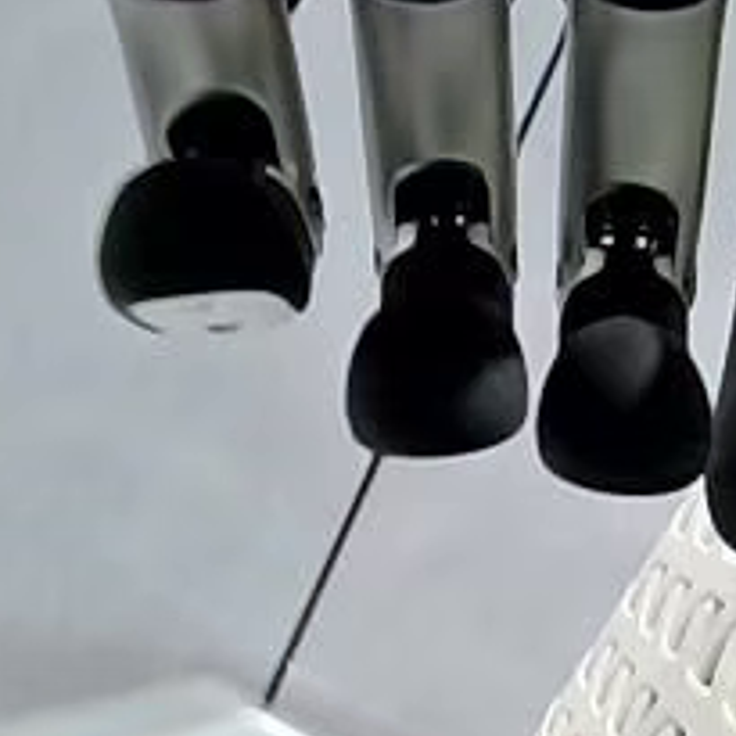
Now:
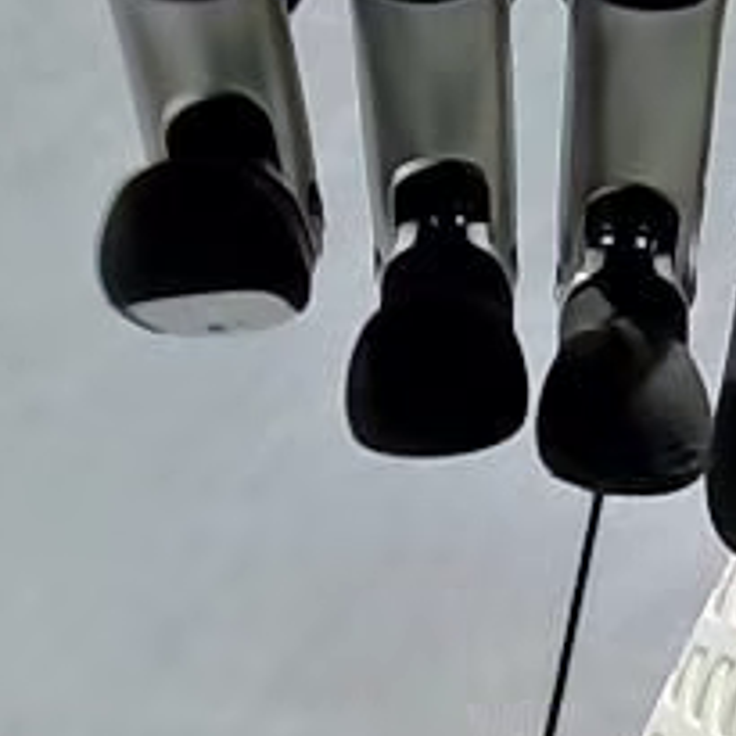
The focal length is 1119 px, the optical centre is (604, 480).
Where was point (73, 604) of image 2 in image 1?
out of view
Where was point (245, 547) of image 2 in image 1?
hidden
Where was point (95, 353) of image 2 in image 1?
[54, 9]
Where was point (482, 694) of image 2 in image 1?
hidden
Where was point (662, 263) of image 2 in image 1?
on the gripper
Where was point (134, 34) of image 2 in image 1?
on the gripper
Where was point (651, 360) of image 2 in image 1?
on the gripper
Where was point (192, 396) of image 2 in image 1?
hidden
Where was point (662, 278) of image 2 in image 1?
on the gripper
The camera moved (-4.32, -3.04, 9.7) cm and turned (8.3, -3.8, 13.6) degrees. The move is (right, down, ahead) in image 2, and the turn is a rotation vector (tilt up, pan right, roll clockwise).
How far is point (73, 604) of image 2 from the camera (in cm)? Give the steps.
In image 1: out of view, so can't triangulate
Depth ≈ 58.9 cm
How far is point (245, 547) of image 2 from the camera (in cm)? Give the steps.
In image 1: hidden, so can't triangulate
Depth ≈ 58.3 cm
